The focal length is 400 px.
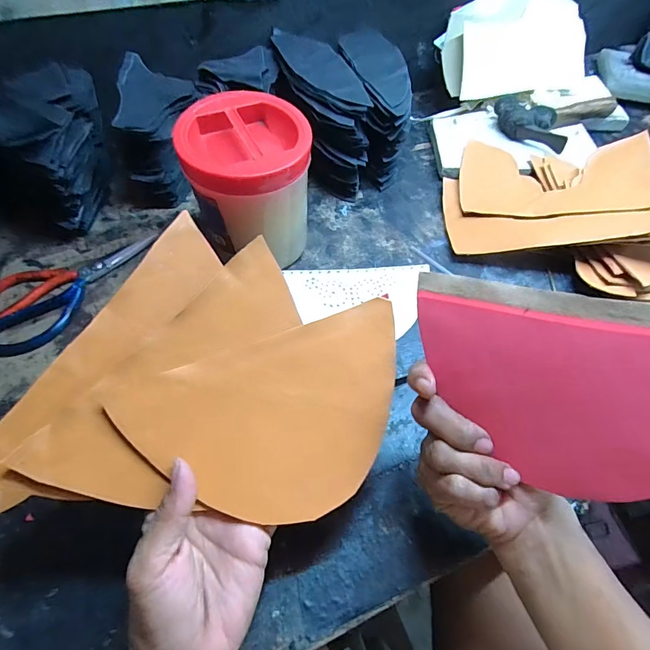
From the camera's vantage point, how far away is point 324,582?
0.276 m

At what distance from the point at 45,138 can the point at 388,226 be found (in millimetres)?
377

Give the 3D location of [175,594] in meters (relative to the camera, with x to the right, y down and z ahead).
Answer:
(-0.079, 0.143, 0.211)

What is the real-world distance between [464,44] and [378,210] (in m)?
0.281

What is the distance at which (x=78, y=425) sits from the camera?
0.755 ft

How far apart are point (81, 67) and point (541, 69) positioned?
64.9 centimetres

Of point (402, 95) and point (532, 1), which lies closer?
point (402, 95)

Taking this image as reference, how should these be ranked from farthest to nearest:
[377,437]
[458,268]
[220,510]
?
[458,268]
[377,437]
[220,510]

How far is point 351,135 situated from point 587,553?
440 millimetres

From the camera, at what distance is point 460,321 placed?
23.6 centimetres

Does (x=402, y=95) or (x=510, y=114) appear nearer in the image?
(x=402, y=95)

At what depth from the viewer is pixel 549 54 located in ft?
1.976

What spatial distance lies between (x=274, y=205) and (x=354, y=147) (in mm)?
151

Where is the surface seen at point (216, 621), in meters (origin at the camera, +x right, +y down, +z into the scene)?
(-0.061, 0.167, 0.223)

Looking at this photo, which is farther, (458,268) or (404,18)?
(404,18)

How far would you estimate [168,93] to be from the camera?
0.467m

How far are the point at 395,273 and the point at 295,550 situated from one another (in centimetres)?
29.0

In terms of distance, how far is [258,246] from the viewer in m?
0.261

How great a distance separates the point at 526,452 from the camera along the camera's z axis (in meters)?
0.233

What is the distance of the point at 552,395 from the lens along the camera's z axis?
0.222 m

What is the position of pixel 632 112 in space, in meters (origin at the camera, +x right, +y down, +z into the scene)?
(0.498, -0.344, 0.641)

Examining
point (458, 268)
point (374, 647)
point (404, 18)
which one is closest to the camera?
point (458, 268)

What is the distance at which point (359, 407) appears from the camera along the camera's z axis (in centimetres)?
26.8
